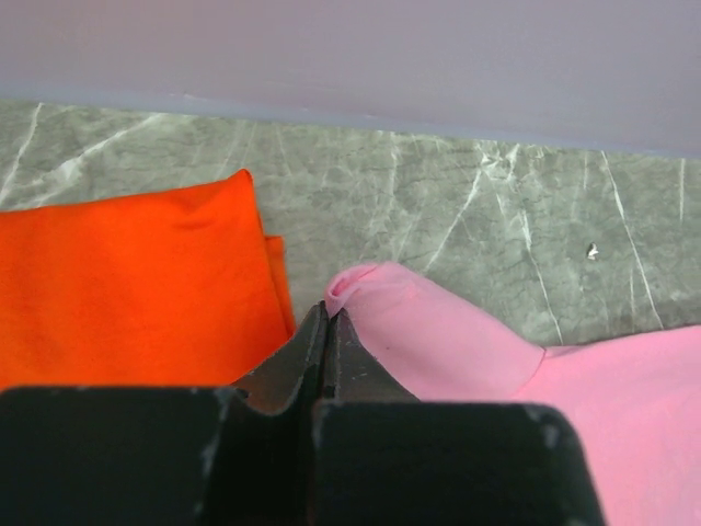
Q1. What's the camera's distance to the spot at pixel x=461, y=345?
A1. 26.3 centimetres, roughly.

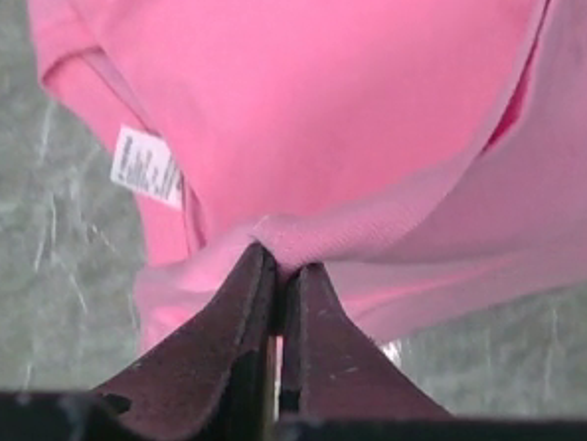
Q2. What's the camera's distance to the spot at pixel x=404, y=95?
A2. 37.1 centimetres, roughly.

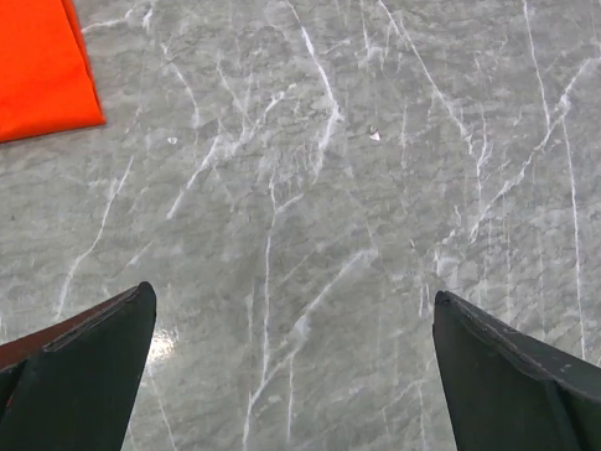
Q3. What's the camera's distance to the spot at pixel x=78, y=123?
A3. 37.4 centimetres, roughly.

